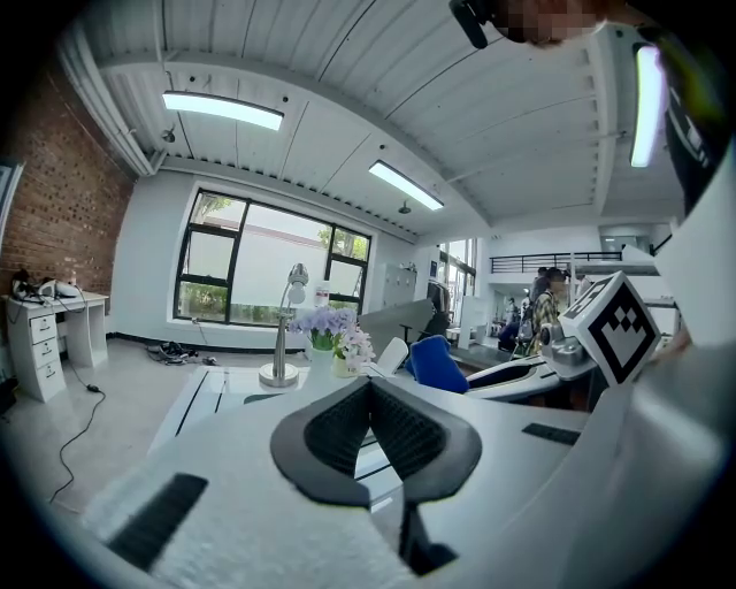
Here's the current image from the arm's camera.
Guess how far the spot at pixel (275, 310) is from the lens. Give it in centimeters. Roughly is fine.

Around 169 cm.

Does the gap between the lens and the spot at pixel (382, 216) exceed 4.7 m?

Nope.

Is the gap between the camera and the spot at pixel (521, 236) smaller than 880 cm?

Yep.

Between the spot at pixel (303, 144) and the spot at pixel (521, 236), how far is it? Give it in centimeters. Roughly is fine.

Around 544 cm.

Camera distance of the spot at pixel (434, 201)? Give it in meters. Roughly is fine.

Around 1.19 m.

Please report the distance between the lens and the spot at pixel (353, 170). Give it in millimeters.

Around 1251 mm.

